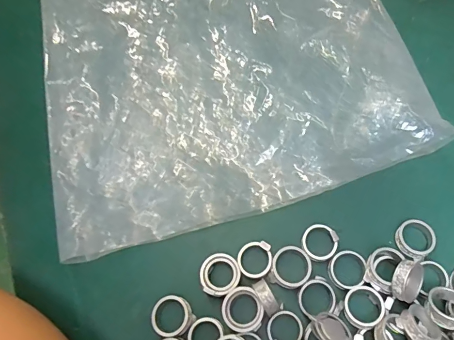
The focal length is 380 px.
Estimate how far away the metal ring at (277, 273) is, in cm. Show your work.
Edge pixels: (291, 245), (291, 289)
True size ≈ 3.1 cm
Apparent size = 289 - 245 = 44 px
Depth = focal length · true size / apparent size = 380 · 3.1 / 44 = 26.8 cm
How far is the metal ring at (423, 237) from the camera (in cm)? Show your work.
Edge pixels: (394, 239), (436, 239)
True size ≈ 3.0 cm
Apparent size = 436 - 394 = 42 px
Depth = focal length · true size / apparent size = 380 · 3.0 / 42 = 27.1 cm
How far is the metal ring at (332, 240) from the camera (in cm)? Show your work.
Edge pixels: (320, 223), (320, 262)
True size ≈ 2.7 cm
Apparent size = 262 - 223 = 39 px
Depth = focal length · true size / apparent size = 380 · 2.7 / 39 = 26.3 cm
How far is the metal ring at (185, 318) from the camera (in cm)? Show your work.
Edge pixels: (150, 316), (194, 316)
True size ≈ 2.9 cm
Apparent size = 194 - 150 = 44 px
Depth = focal length · true size / apparent size = 380 · 2.9 / 44 = 25.0 cm
